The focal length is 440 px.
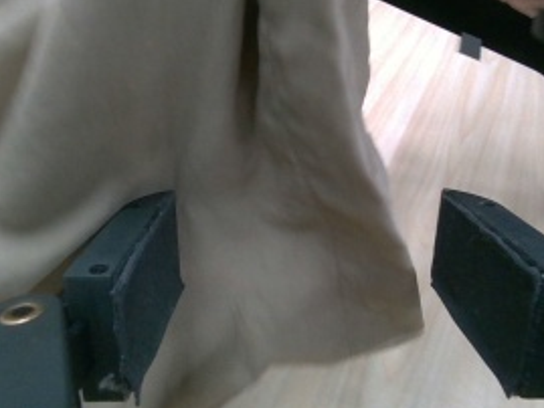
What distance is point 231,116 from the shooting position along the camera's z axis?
98mm

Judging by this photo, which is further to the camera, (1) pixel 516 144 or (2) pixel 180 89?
(1) pixel 516 144

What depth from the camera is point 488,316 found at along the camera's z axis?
0.079m

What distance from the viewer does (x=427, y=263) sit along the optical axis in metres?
0.233

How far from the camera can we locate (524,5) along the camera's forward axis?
152 mm

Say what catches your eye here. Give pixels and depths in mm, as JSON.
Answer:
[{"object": "raised cloth", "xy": [170, 134], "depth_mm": 96}]

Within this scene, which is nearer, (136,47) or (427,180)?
(136,47)

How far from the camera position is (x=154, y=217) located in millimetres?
89

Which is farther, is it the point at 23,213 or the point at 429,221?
the point at 429,221

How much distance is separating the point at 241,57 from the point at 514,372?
78 millimetres

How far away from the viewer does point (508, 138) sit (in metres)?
0.335

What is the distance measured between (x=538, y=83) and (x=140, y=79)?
441 millimetres

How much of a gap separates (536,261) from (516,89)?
1.270 feet

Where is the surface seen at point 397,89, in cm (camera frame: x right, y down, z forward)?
(9.8, -9.0, 34.3)

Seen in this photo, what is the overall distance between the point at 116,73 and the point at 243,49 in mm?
27

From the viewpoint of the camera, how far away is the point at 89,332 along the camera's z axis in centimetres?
6.7

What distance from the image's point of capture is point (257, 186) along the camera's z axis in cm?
11.2

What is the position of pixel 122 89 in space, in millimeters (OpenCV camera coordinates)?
(-30, -23, 85)
